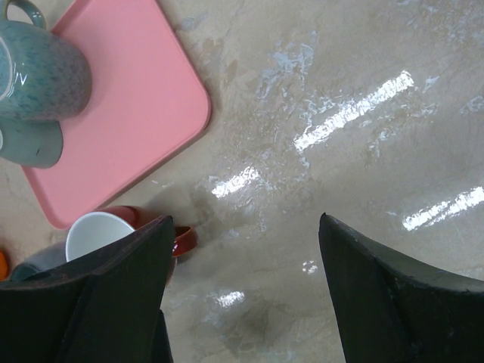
In a per-half count of items, which half's total, left or right, does the pink plastic tray at <148, 106> add to?
A. left
B. right
-> A
If only the left half of the picture were kept, would the part of the pink plastic tray at <148, 106> be cropped out?
A. no
B. yes
-> A
